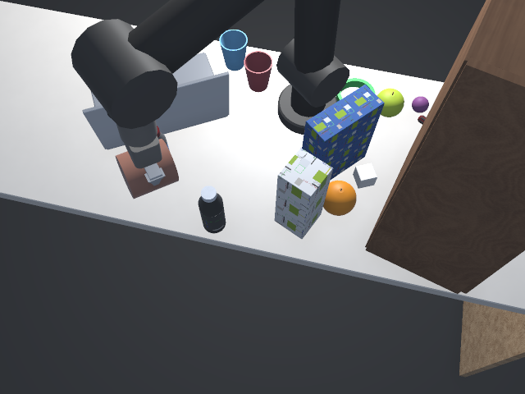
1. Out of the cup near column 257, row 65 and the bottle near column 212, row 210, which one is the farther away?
the cup
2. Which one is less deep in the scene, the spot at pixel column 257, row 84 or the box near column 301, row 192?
the box near column 301, row 192
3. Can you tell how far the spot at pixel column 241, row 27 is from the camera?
about 2.33 metres
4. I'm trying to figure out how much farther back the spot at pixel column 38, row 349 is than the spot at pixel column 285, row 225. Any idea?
about 0.60 metres
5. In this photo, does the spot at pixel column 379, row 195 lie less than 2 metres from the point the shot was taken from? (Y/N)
Y
